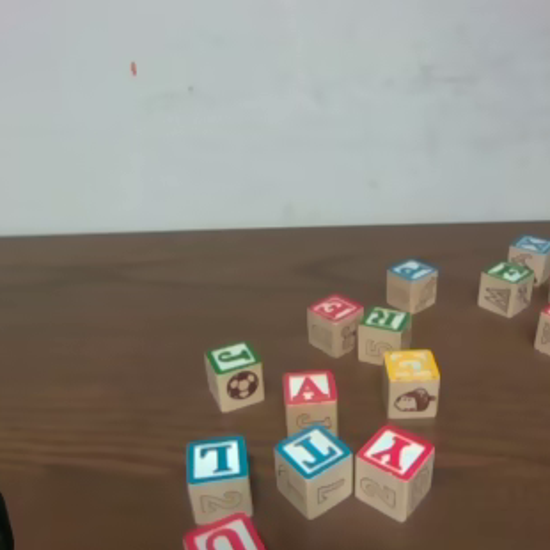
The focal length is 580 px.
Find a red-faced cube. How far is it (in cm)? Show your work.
Pixel: (307, 387)
Endpoints: (284, 402), (336, 402)
Size in pixels = 336 - 284 = 52 px
Actual size: about 2.9 cm
Depth = focal length * actual size / size in pixels = 580 * 2.9 / 52 = 32.3 cm
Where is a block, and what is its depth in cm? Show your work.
Pixel: (394, 462)
Endpoints: (375, 509), (413, 433)
Size in pixels = sqrt((413 - 375)^2 + (509 - 433)^2) = 85 px
Actual size: about 4.3 cm
Depth = focal length * actual size / size in pixels = 580 * 4.3 / 85 = 29.3 cm
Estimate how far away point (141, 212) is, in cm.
63.2
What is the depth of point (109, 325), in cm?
47.1
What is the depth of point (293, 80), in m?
0.549
